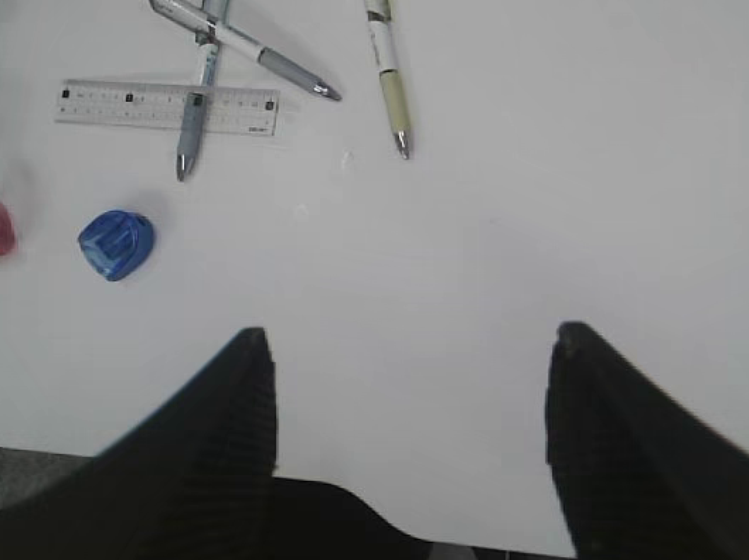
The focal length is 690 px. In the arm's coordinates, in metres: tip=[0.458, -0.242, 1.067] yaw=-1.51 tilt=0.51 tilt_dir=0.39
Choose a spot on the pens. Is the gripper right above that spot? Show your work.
Pens: pixel (382, 43)
Where the gripper would land: (485, 267)
Error right in the image ≈ -0.061 m
Error up in the image ≈ 0.137 m
Image right, in the arm's axes = (cos(yaw), sin(yaw)) = (cos(-1.51), sin(-1.51)) = (0.061, -0.998)
Image up, in the arm's axes = (-sin(yaw), cos(yaw)) = (0.998, 0.061)
Move = error right * image right + error up * image up = -0.061 * (0.061, -0.998) + 0.137 * (0.998, 0.061) = (0.133, 0.069) m
Goal = tip + move = (0.458, -0.242) + (0.133, 0.069) = (0.591, -0.173) m
Distance to move = sqrt(0.133^2 + 0.069^2) = 0.150 m
Lined up (within 0.02 m)? 0.150 >= 0.02, so no
